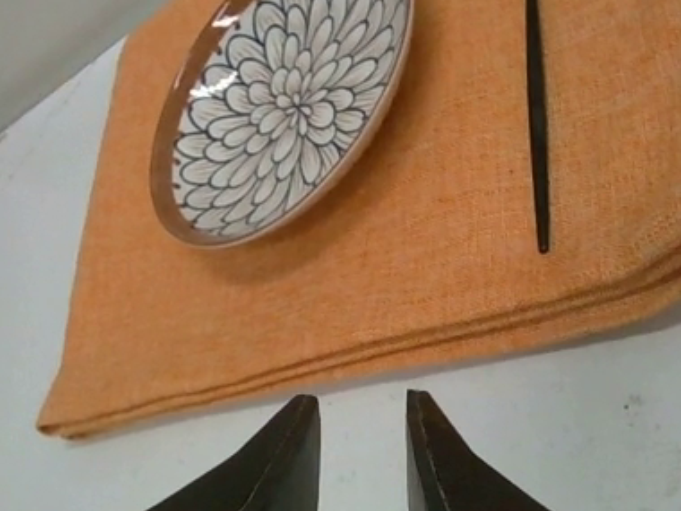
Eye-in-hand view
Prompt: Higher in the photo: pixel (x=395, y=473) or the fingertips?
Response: The fingertips

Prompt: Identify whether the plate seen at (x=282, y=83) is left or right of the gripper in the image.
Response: Left

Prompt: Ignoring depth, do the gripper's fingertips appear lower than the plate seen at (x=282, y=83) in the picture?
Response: Yes

